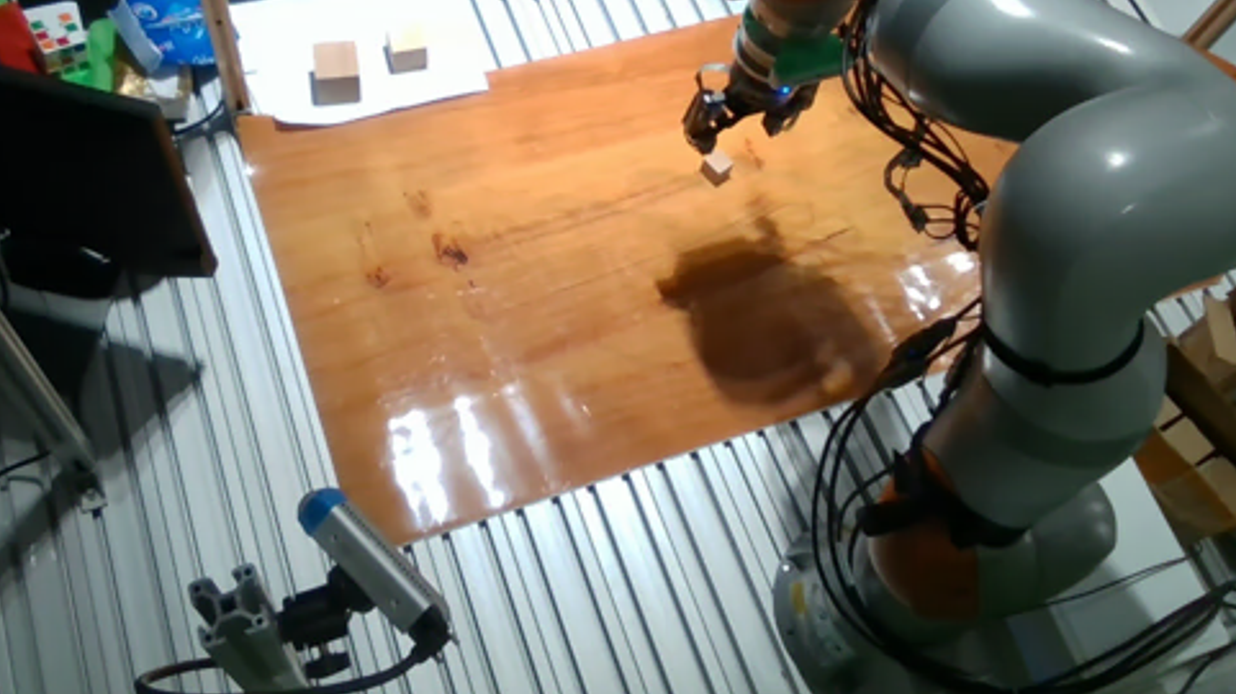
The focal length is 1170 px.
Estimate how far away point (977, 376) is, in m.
0.893
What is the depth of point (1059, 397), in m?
0.815
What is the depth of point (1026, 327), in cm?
77.2
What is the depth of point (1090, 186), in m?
0.699
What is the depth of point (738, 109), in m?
1.256
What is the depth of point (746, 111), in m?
1.249
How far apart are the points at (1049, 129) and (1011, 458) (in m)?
0.269
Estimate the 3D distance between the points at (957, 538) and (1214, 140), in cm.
37.0
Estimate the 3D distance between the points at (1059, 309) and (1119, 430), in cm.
15.2
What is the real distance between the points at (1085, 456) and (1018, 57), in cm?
29.2
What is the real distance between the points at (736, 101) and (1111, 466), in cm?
54.6
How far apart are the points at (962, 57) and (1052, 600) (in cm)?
45.9
